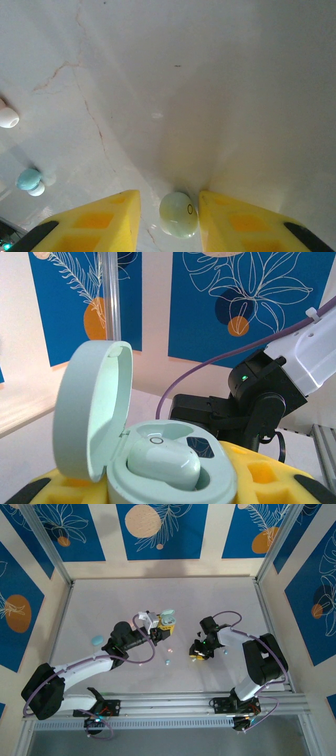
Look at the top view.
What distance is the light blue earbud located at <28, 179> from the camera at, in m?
0.153 m
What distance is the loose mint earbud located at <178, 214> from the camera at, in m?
0.085 m
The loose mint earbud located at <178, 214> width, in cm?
1.7 cm
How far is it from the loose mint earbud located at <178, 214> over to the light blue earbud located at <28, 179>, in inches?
5.0 in
